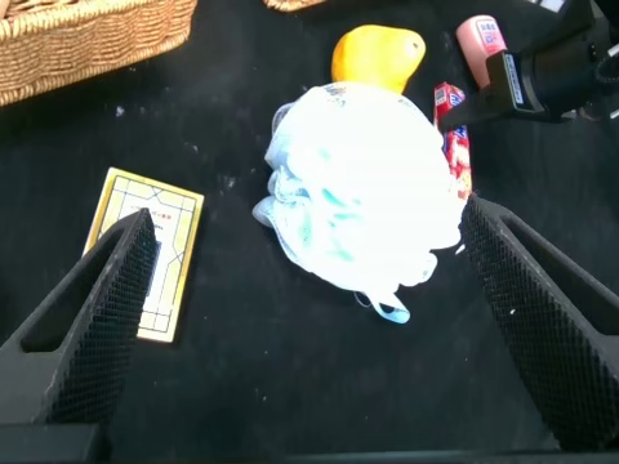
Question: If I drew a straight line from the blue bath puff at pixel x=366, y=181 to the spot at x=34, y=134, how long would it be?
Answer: around 20.9 centimeters

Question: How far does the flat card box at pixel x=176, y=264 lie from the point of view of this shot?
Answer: around 25.8 centimeters

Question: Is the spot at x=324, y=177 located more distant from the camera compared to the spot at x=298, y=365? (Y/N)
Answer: N

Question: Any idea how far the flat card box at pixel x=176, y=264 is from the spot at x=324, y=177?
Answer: around 10.7 centimeters

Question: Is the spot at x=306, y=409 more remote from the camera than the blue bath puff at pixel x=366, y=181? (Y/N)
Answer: Y

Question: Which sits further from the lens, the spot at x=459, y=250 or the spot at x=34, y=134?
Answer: the spot at x=459, y=250

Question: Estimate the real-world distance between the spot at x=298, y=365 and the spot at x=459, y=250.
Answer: around 20.0 centimeters

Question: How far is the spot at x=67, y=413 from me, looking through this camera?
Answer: around 6.5 centimeters

